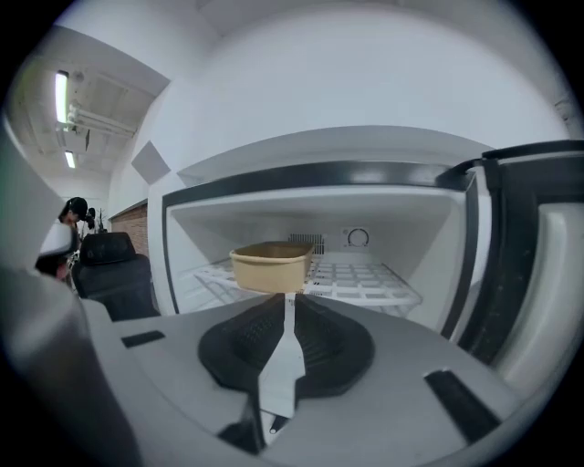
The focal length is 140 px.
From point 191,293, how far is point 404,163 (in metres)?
0.359

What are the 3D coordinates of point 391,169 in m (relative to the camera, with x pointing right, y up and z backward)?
(0.082, 0.051, -0.094)

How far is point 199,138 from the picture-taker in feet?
1.709

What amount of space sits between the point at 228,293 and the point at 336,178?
33.9 centimetres

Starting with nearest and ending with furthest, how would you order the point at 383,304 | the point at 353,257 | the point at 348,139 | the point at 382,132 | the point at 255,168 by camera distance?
the point at 383,304
the point at 353,257
the point at 382,132
the point at 348,139
the point at 255,168

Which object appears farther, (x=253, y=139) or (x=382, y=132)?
(x=253, y=139)

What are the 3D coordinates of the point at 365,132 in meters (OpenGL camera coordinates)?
(0.243, 0.327, -0.370)

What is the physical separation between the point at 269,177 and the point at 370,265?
0.265m

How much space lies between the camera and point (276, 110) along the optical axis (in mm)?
410

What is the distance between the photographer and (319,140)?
1.442 ft

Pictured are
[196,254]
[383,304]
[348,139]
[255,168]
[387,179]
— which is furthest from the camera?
[255,168]

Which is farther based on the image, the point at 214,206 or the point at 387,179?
the point at 214,206

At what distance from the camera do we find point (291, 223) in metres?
0.336

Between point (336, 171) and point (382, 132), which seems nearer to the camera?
point (336, 171)

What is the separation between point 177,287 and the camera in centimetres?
19.4

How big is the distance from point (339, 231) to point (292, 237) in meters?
0.114

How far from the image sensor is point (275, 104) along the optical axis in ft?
1.338

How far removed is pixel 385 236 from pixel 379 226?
2.6cm

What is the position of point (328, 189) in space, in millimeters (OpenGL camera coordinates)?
(30, 35, -111)

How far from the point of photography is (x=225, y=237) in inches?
11.93

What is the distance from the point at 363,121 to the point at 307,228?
0.381m

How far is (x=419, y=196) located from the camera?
95 millimetres

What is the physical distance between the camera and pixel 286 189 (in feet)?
0.396
